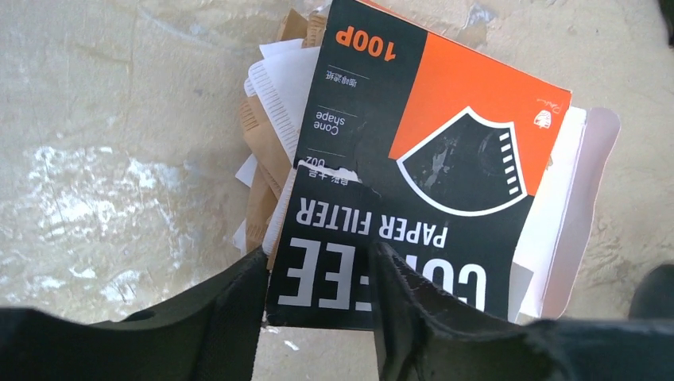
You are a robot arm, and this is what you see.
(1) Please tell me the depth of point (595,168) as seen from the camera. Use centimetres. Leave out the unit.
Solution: 19.3
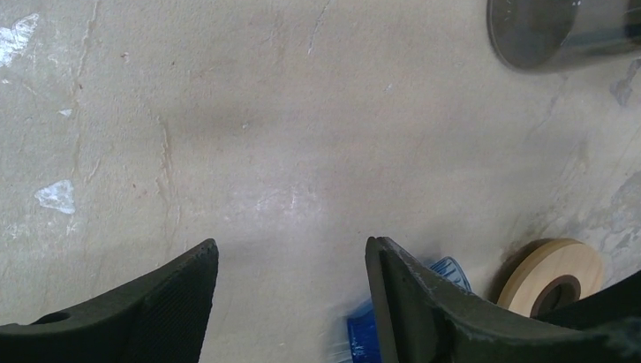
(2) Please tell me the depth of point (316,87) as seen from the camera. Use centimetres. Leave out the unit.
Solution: 21.8
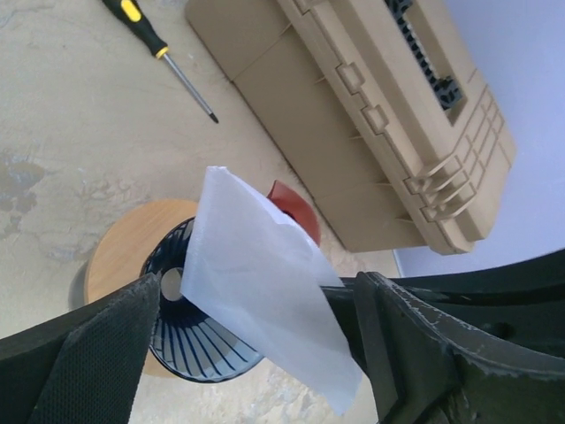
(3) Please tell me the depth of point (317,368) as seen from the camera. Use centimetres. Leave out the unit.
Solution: 17.5
